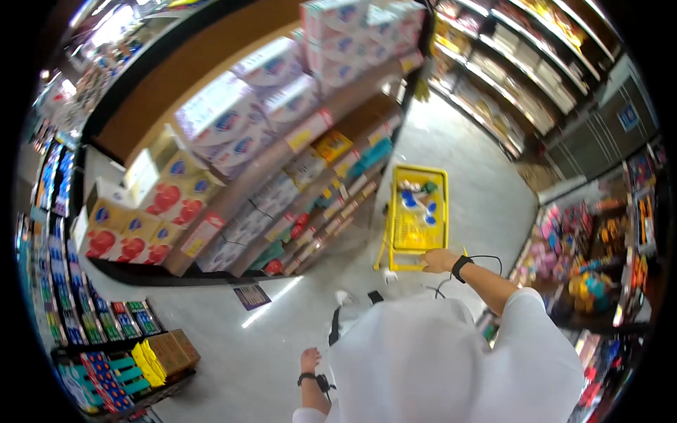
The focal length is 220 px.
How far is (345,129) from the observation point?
1.951 ft

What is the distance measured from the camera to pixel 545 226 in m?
1.244

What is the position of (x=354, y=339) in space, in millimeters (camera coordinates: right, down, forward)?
(23, 242, 368)

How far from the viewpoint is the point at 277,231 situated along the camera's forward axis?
1.856 ft

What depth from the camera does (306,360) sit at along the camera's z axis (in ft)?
1.948

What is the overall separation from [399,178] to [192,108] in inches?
38.24

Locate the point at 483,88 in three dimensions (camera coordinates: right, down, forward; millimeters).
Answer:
(1358, -1208, 1493)

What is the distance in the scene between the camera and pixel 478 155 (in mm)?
1558

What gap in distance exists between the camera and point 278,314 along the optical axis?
1315 millimetres

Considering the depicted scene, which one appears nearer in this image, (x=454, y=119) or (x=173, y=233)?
(x=173, y=233)

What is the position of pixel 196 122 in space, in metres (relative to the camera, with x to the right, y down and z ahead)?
(-0.172, -0.108, 0.196)

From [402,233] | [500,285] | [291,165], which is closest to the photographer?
[500,285]

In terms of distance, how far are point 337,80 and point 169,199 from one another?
1.042ft

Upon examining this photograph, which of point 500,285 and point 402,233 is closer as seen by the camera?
point 500,285

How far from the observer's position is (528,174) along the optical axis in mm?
1538

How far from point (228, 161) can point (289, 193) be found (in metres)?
0.236

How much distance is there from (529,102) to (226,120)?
200.3cm

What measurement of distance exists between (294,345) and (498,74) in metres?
2.466

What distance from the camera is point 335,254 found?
139.9 cm

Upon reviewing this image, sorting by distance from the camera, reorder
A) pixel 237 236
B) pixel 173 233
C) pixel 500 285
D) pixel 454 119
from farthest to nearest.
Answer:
1. pixel 454 119
2. pixel 237 236
3. pixel 500 285
4. pixel 173 233

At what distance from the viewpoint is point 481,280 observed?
378 millimetres

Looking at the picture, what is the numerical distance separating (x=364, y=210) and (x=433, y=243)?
1.794 feet

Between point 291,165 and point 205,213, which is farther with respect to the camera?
point 291,165
